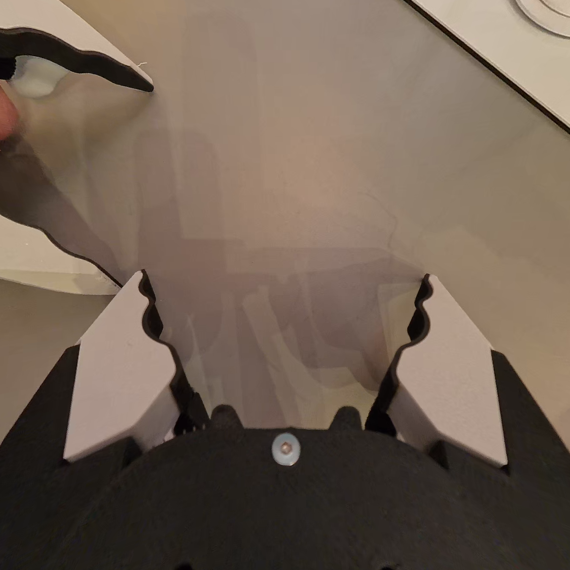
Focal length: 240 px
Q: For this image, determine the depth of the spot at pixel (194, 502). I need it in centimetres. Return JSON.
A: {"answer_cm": 4.2}
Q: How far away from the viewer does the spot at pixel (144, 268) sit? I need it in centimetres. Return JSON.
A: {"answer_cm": 12.7}
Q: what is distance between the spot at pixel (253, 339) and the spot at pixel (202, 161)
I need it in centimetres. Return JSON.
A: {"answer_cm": 11.6}
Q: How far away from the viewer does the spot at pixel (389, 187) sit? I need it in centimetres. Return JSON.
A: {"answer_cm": 15.0}
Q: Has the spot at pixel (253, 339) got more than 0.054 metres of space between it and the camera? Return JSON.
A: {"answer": true}
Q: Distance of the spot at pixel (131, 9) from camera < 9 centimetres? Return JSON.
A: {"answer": false}
